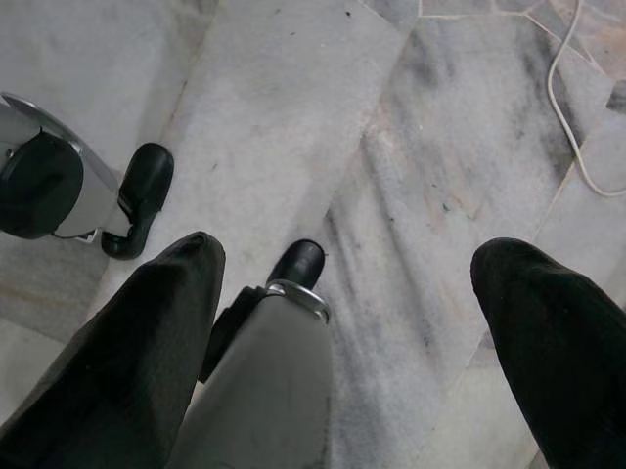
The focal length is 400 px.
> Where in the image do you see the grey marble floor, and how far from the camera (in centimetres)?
(x=294, y=117), 62.3cm
